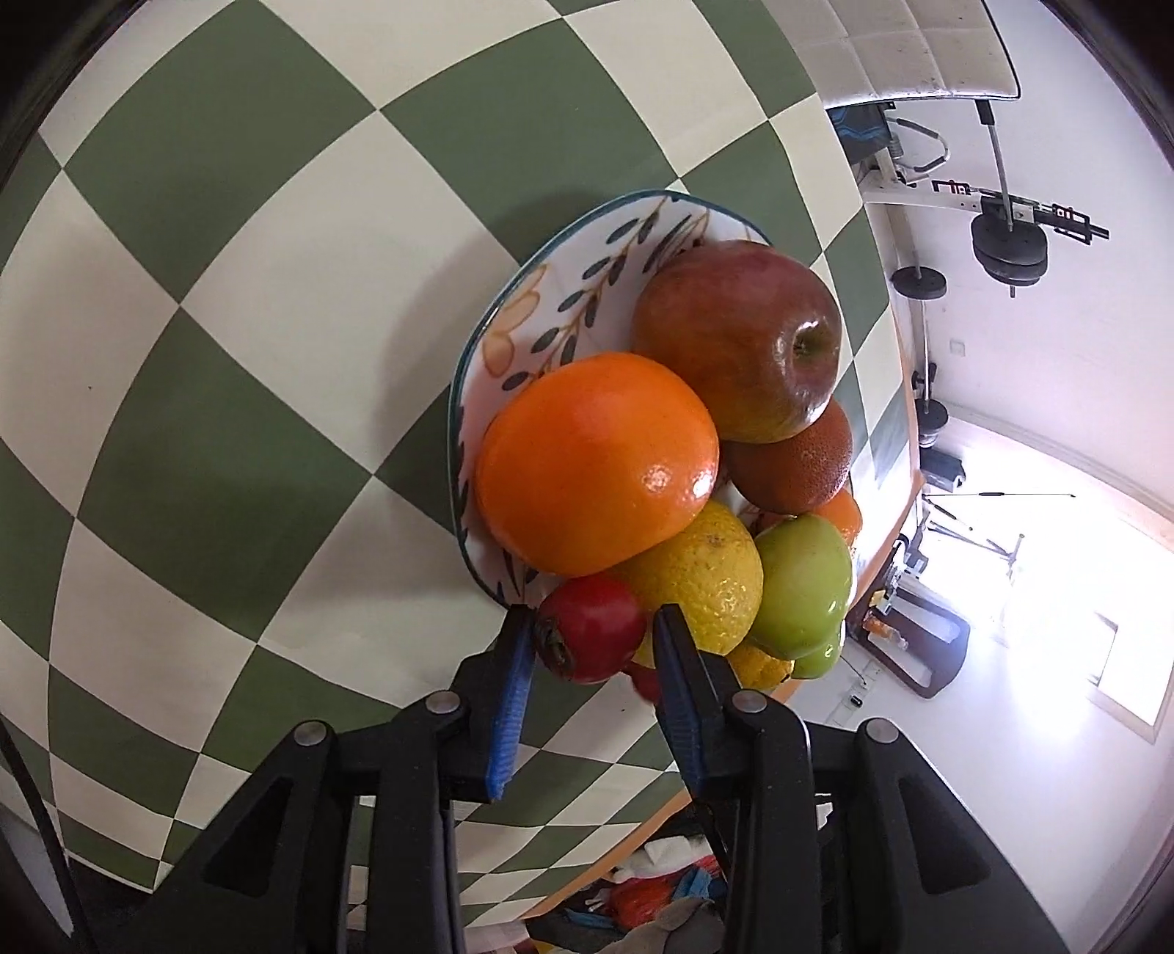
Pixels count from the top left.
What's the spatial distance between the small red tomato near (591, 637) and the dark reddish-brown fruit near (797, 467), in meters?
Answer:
0.096 meters
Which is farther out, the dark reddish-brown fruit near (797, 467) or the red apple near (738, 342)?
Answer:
the dark reddish-brown fruit
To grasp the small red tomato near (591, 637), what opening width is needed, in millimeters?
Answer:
29 millimeters
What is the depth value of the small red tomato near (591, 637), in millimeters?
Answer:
106 millimeters
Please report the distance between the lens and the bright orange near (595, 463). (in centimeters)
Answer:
9.2 centimeters
